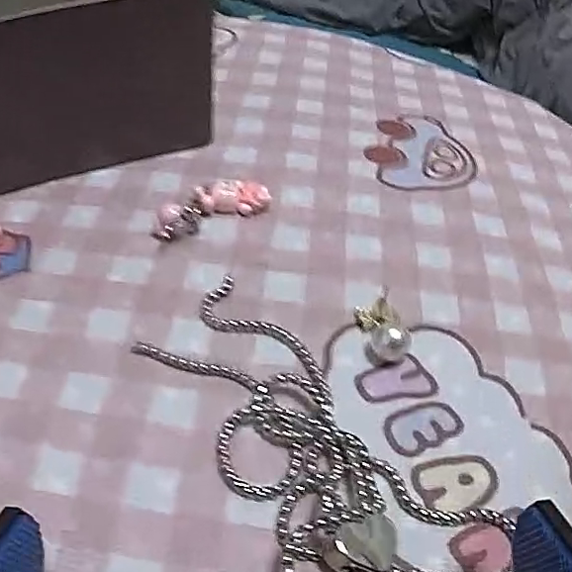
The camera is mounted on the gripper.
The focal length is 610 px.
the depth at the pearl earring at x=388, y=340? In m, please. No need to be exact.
0.17
